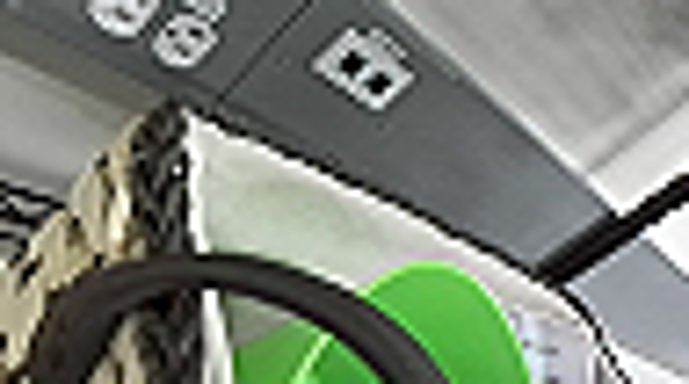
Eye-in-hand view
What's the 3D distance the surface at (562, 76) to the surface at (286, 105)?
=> 0.265 m
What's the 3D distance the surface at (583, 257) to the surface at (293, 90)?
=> 0.400 m
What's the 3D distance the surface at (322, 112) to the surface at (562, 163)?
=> 0.253 m
